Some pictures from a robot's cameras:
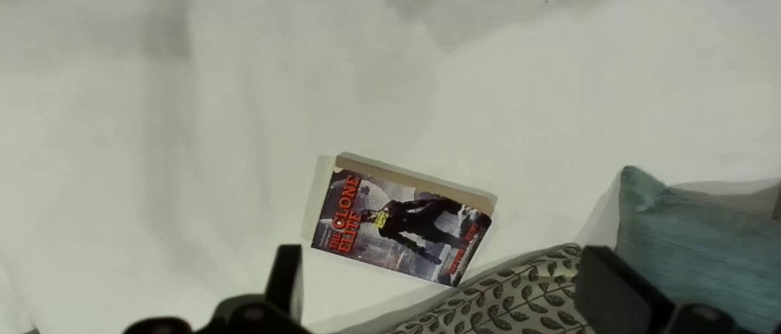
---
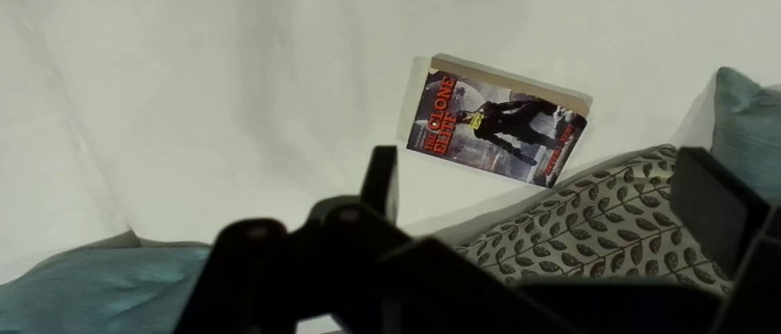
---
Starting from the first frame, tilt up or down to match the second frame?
Down
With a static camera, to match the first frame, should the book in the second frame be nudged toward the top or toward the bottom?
Toward the bottom
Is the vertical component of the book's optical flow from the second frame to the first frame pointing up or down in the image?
Down
